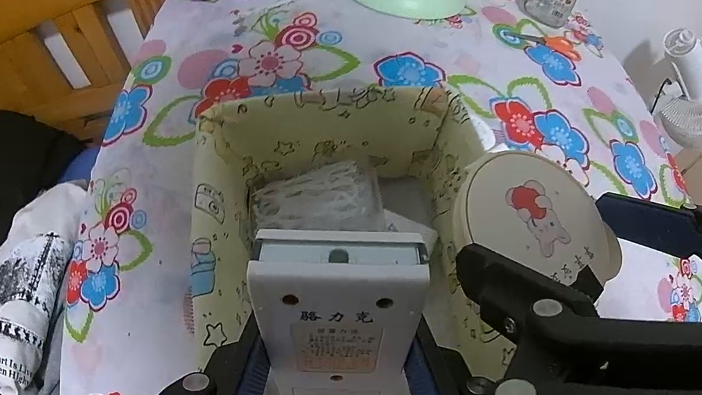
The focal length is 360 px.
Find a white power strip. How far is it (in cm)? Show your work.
Location: (337, 317)
Endpoints: (258, 328), (416, 331)
Size in the image = √((416 - 258)² + (331 - 328)²) = 158 px
Real size ≈ 4.3 cm
Distance from the camera = focal length × real size / size in the image = 360 × 4.3 / 158 = 9.8 cm
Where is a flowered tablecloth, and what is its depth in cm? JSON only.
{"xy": [553, 71], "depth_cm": 36.8}
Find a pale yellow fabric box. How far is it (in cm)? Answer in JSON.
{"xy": [214, 188], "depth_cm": 17.6}
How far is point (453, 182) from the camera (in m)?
0.215
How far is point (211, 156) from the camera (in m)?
0.181
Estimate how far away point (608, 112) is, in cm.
34.6
